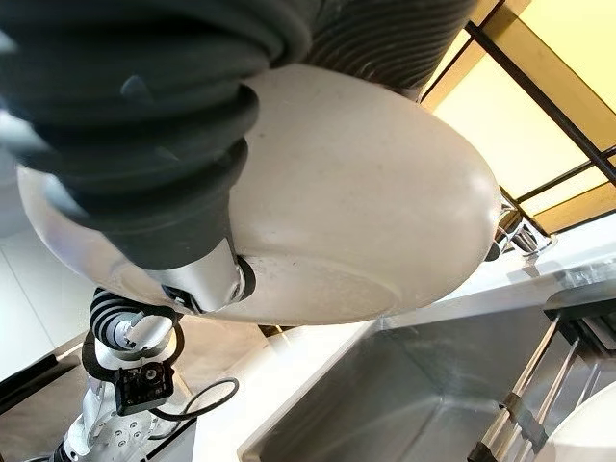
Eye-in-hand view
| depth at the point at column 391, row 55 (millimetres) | 83 |
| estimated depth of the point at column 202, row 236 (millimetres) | 81 |
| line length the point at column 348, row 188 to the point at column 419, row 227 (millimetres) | 33 |
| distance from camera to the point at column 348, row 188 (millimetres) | 106 |
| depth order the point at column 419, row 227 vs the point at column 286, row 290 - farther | point at column 286, row 290 |
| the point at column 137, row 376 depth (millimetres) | 335 |
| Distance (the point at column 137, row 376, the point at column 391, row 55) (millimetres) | 376 |
